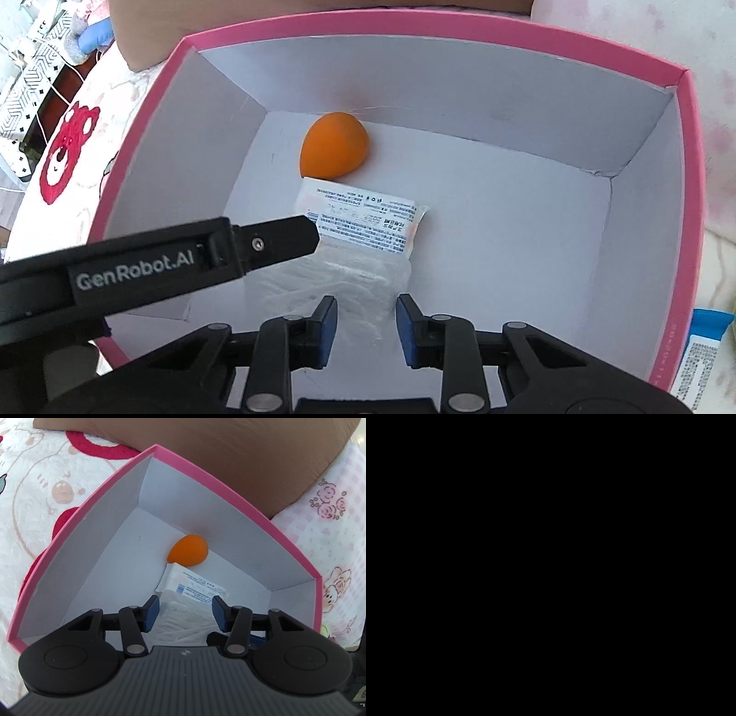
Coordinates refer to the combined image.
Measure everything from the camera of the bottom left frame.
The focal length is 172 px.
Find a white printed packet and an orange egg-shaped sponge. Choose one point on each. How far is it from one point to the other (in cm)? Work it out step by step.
White printed packet: at (194, 585), depth ≈ 20.0 cm
Orange egg-shaped sponge: at (189, 553), depth ≈ 20.4 cm
Offset in the image plane ≈ 3.8 cm
Depth offset = 20.4 − 20.0 = 0.4 cm
Distance = √(offset in the image plane² + depth offset²) = √(3.8² + 0.4²) = 3.8 cm
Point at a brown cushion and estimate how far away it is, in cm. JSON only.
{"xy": [229, 455], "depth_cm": 22.4}
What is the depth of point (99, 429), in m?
0.22
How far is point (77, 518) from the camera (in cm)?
9.3
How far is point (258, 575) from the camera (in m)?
0.26
